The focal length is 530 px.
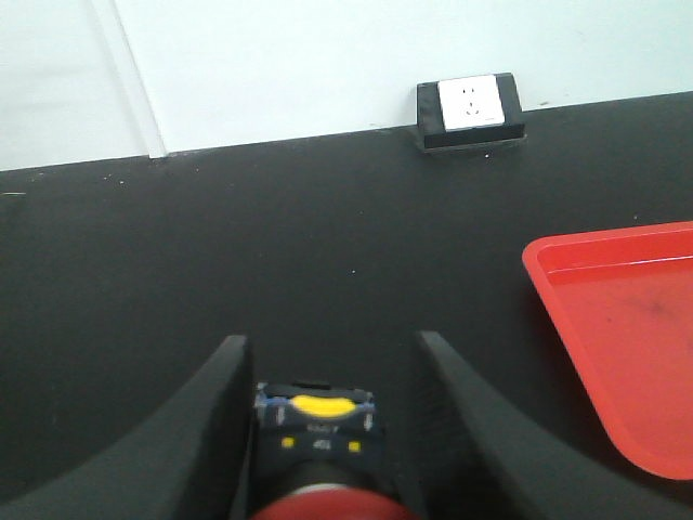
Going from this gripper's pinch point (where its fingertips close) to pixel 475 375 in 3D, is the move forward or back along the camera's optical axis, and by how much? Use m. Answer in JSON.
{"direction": "back", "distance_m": 0.026}

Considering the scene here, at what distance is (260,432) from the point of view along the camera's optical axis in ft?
0.356

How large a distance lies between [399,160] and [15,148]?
62.7 cm

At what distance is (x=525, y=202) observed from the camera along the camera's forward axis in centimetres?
66.7

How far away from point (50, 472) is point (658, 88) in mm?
952

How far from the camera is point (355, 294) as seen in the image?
569 millimetres

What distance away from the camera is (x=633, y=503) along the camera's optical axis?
60mm

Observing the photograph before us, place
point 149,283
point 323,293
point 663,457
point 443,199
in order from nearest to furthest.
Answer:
1. point 663,457
2. point 323,293
3. point 149,283
4. point 443,199

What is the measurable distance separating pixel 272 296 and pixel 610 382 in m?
0.329

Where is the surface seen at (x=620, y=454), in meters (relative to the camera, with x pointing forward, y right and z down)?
(0.395, 0.209, 0.160)

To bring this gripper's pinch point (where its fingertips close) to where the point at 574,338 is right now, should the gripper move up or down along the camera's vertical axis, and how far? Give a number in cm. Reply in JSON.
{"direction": "down", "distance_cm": 5.5}

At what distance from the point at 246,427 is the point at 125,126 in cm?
85.9

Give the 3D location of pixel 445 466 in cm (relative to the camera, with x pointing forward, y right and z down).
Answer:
(9.2, 1.9, 3.9)

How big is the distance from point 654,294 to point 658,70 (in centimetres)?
48.8

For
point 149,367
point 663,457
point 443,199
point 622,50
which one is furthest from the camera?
point 622,50

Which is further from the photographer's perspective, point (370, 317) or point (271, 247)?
point (271, 247)

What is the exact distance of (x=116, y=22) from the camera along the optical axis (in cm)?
77.2

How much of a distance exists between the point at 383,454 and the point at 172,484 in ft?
0.158

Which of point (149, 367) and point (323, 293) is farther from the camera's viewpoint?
point (323, 293)

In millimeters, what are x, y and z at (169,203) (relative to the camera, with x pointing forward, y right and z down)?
(764, -236, -47)

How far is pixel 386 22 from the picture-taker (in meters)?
0.784

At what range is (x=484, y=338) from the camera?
499mm

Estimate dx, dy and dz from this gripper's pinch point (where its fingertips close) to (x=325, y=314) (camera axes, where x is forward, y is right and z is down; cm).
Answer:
(42.8, -1.0, 5.1)

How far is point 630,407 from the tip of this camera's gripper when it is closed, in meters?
0.395

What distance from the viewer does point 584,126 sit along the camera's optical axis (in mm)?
804

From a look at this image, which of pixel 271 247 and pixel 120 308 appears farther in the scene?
pixel 271 247

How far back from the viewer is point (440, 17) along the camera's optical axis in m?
0.782
